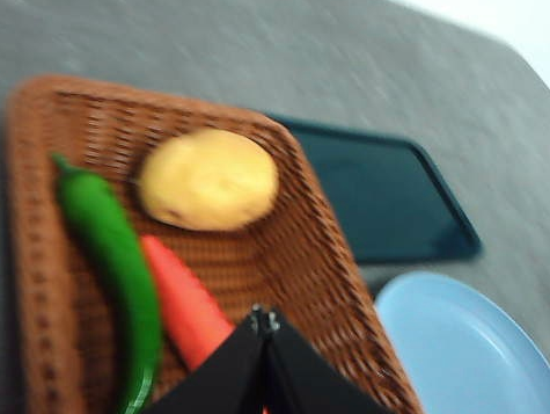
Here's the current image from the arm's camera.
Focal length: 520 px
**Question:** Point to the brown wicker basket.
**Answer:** <48, 290>

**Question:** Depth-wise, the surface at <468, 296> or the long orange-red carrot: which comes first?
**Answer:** From the camera's viewpoint, the closer of the surface at <468, 296> and the long orange-red carrot is the long orange-red carrot.

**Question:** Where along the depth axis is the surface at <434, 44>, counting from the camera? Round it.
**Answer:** Along the camera's viewing axis, the surface at <434, 44> is 0.88 m out.

